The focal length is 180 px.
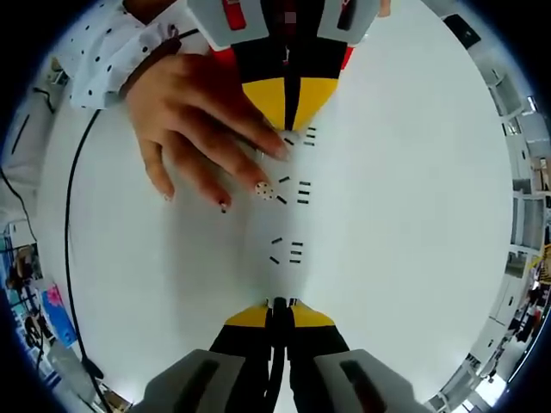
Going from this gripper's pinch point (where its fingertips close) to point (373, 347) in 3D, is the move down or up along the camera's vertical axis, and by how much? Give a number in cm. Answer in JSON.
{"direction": "down", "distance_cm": 8.7}

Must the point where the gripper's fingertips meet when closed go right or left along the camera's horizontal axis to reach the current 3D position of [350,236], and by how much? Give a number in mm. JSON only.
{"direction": "right", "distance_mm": 43}

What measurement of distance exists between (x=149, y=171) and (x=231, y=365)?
0.445ft

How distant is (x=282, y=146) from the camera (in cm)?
11.8

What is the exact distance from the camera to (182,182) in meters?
0.122

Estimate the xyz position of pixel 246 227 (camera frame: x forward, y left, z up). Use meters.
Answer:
(0.125, 0.022, -0.008)

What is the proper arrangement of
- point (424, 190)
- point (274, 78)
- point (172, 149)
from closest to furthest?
point (274, 78) < point (172, 149) < point (424, 190)

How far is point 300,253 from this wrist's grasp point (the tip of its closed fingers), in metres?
0.029

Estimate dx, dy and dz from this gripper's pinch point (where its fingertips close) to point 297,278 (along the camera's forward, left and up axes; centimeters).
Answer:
(0.1, -0.3, 0.9)

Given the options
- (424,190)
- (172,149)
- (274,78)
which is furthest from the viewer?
(424,190)

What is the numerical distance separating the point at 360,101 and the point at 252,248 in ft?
0.490

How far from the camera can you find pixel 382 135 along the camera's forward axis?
0.124m

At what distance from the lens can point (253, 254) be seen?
126mm

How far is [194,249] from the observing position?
4.91 inches

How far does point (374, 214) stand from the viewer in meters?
0.128

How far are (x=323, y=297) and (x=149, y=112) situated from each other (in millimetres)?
193

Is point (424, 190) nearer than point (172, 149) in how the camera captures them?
No

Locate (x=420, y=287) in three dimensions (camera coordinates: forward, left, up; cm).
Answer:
(13.5, -14.9, -7.5)

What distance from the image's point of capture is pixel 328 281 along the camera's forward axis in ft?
0.426

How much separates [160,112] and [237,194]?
8.4 centimetres

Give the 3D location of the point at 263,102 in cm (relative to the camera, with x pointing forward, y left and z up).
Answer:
(8.0, 0.7, 5.8)

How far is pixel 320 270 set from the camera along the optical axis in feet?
0.423

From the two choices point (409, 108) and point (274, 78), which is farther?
point (409, 108)

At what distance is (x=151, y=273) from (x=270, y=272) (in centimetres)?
10.5

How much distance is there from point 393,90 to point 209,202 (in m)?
0.200

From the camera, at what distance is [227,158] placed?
0.359 feet
